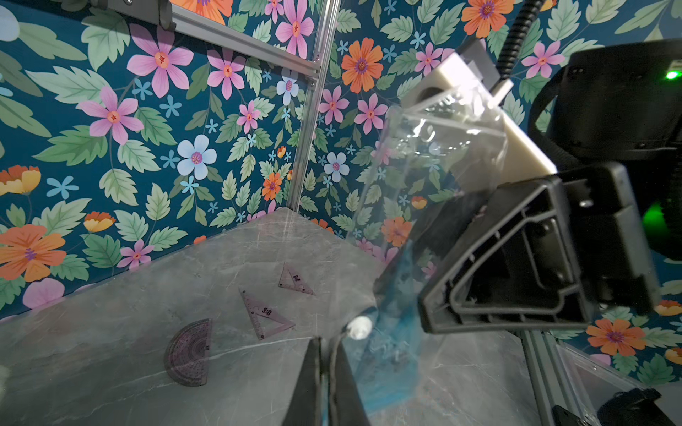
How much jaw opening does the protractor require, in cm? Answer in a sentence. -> For the protractor, the width is 5.9 centimeters.
